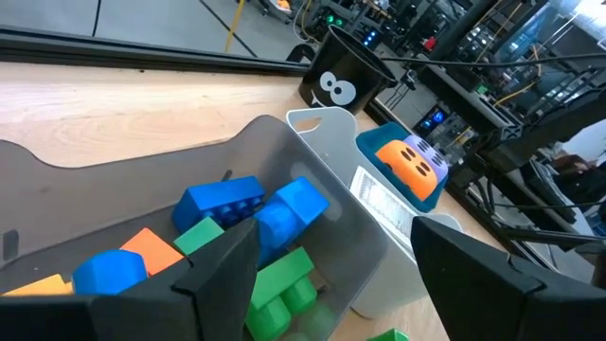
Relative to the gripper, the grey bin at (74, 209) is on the left.
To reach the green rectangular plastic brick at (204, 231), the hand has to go left.
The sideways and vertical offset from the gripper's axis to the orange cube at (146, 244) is 3.9 inches to the left and 1.6 inches down.
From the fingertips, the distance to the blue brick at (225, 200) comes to 5.1 inches.
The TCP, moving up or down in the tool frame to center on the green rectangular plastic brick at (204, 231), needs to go 1.7 inches down.
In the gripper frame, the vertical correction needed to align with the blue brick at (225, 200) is 1.5 inches down.
